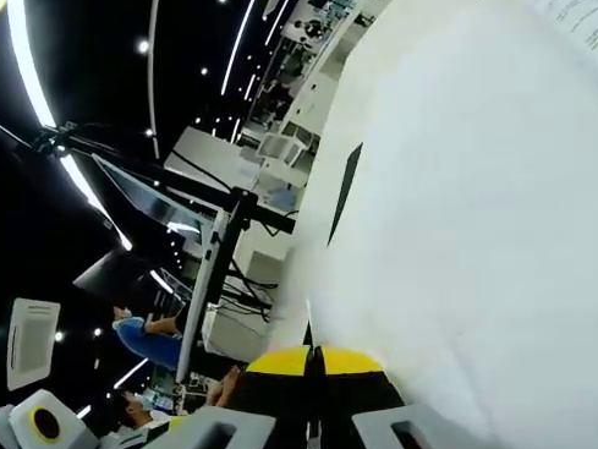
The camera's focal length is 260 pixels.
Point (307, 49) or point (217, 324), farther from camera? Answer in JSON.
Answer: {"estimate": "point (307, 49)"}
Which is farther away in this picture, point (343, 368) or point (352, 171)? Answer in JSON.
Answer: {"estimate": "point (352, 171)"}
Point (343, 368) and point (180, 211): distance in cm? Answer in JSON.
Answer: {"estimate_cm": 34}
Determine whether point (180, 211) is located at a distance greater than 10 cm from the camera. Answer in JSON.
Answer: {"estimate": true}
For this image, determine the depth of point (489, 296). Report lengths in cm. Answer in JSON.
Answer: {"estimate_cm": 8}
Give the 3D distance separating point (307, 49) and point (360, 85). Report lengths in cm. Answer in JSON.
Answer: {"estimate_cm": 508}
